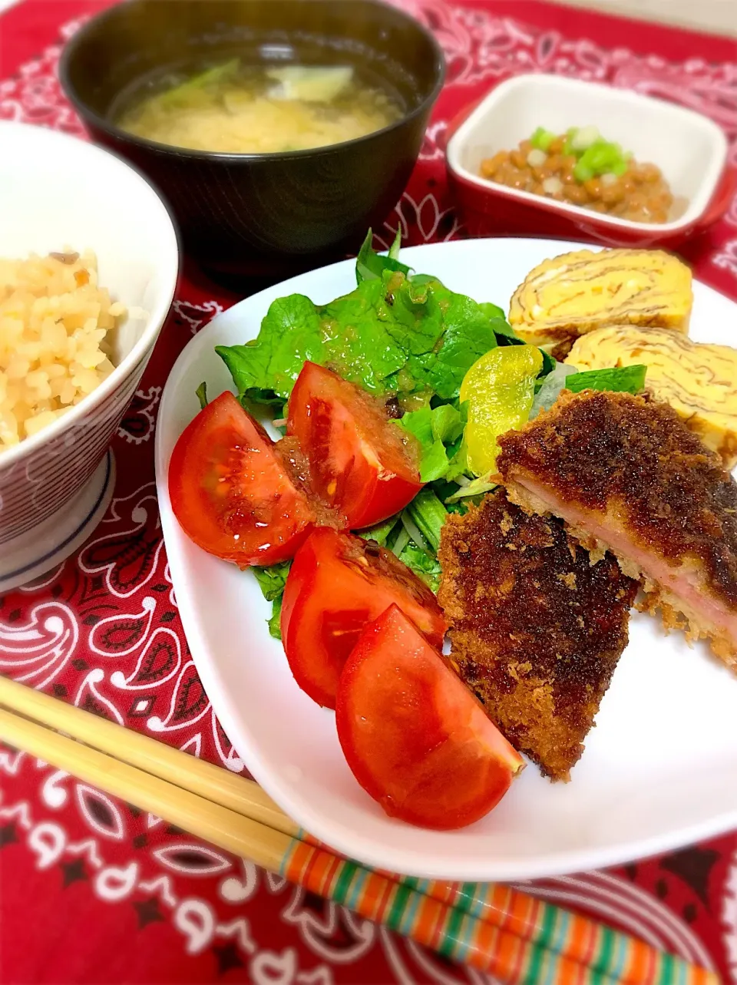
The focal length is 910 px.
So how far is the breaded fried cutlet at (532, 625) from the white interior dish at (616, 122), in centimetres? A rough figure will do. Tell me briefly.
About 21 cm apart.
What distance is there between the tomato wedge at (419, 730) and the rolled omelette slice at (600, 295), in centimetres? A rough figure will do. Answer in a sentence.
The distance is about 15 cm.
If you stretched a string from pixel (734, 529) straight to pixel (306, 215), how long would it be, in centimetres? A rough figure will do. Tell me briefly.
14 cm or so.
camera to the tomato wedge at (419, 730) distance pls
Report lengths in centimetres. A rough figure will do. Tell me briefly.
Maybe 19 cm.
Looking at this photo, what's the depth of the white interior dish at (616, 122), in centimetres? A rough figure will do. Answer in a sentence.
It's about 33 cm away.
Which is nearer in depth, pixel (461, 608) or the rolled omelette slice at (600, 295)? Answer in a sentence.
Pretty sure it's pixel (461, 608).
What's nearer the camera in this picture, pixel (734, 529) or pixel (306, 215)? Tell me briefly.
Looks like pixel (734, 529).
